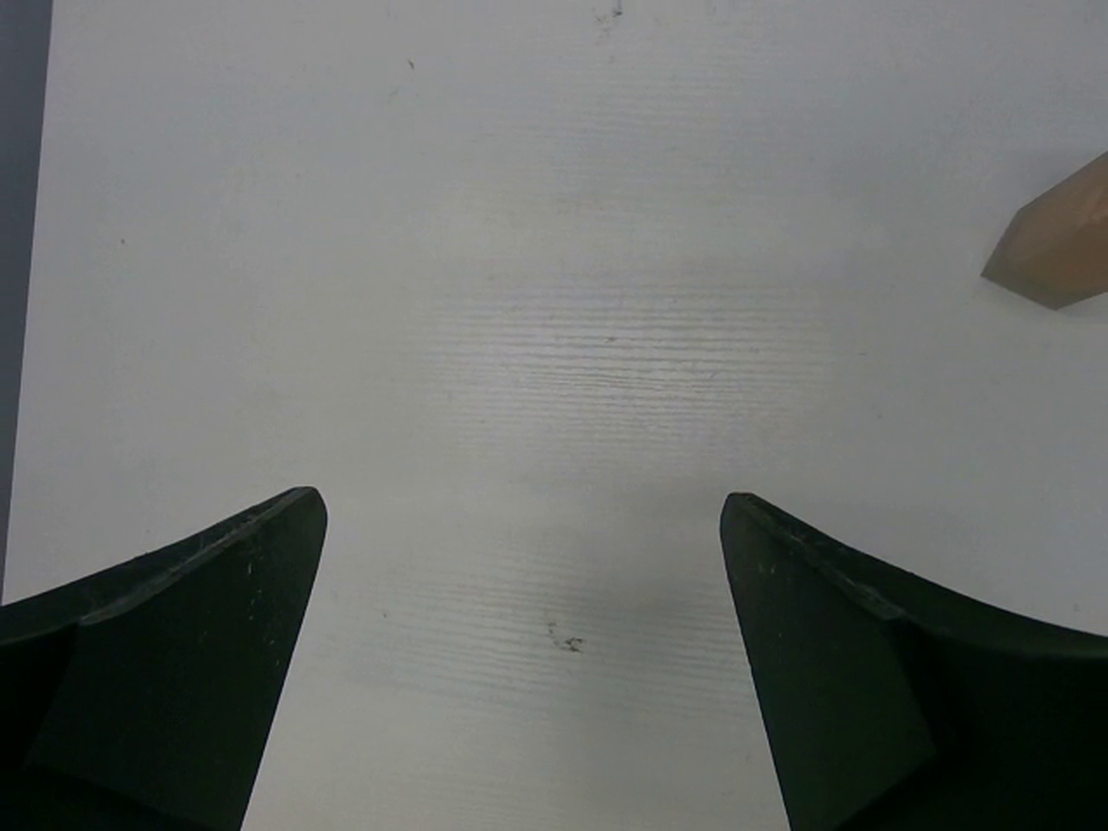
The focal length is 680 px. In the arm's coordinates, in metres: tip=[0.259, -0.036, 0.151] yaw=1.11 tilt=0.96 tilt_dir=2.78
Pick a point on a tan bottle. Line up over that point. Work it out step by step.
Tan bottle: pixel (1060, 246)
Where the gripper would land: (577, 489)
Error right in the image ~ 0.165 m
Error up in the image ~ 0.082 m
Image right, in the arm's axes = (cos(yaw), sin(yaw)) = (cos(1.11), sin(1.11)) = (0.445, 0.896)
Image up, in the arm's axes = (-sin(yaw), cos(yaw)) = (-0.896, 0.445)
Move = error right * image right + error up * image up = 0.165 * (0.445, 0.896) + 0.082 * (-0.896, 0.445) = (0.000, 0.184) m
Target = tip + move = (0.259, -0.036) + (0.000, 0.184) = (0.259, 0.148) m
Length of the move = sqrt(0.000**2 + 0.184**2) = 0.184 m
Lined up to begin with (within 0.02 m)? 0.184 >= 0.02, so no
